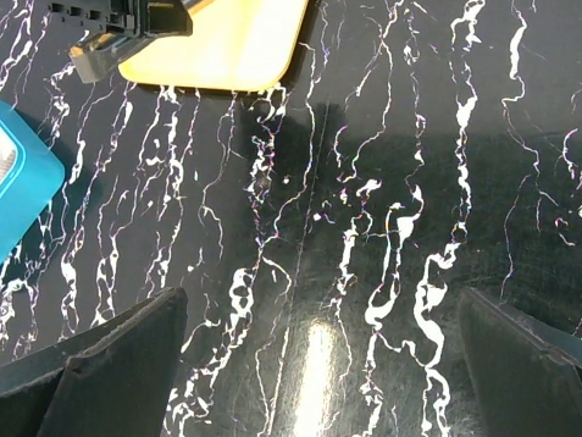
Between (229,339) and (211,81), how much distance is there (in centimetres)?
26.6

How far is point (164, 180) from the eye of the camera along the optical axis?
1.675ft

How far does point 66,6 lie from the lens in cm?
36.7

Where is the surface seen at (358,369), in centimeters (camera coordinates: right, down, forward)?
(5.4, 12.1, 37.7)

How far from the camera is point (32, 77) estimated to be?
0.647m

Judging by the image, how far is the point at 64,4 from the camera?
367 mm

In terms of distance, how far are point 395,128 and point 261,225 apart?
150 millimetres

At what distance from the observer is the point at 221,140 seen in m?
0.494

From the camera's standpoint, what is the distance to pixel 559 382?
80 millimetres

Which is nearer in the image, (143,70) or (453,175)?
(453,175)

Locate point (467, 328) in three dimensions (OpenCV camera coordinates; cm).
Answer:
(5.2, 3.2, 13.5)

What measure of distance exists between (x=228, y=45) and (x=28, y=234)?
0.317 metres

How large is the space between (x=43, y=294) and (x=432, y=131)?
1.457 ft

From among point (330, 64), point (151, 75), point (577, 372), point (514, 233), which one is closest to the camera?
point (577, 372)

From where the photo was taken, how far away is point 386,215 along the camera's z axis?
1.316 feet

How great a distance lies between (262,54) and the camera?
0.496 m

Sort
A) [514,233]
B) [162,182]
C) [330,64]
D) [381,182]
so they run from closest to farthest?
[514,233] < [381,182] < [330,64] < [162,182]

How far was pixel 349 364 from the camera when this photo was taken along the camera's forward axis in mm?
381

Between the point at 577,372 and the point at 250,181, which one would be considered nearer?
the point at 577,372

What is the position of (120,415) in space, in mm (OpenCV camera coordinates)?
(-37, 42, 103)

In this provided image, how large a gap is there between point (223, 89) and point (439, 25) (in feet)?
0.732

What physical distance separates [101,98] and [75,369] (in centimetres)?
55.3
